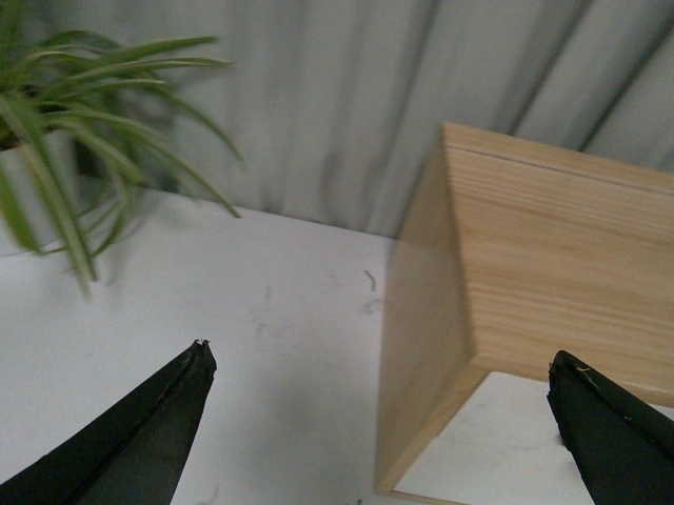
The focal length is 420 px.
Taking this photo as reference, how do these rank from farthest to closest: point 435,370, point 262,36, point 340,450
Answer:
point 262,36 > point 340,450 > point 435,370

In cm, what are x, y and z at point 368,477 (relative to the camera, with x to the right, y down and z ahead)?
(2.7, 18.7, 35.7)

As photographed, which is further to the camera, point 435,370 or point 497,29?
point 497,29

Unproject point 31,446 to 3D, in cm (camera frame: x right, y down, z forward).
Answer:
(-24.1, 14.8, 32.9)

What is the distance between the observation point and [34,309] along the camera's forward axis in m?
0.413

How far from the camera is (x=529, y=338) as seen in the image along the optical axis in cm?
21.2

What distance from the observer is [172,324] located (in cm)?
43.2

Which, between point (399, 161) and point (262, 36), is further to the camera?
point (399, 161)

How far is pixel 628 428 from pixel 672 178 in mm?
444

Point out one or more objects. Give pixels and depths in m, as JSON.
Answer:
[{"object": "cabinet", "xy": [548, 264], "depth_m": 0.261}]

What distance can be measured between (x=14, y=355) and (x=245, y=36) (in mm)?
374

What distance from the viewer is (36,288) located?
0.428 metres

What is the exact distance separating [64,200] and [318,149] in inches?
10.56

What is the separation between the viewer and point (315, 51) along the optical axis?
418 mm

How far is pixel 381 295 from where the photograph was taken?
0.517m

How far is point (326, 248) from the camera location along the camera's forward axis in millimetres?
559

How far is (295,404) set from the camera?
0.395m

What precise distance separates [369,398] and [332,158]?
278 millimetres
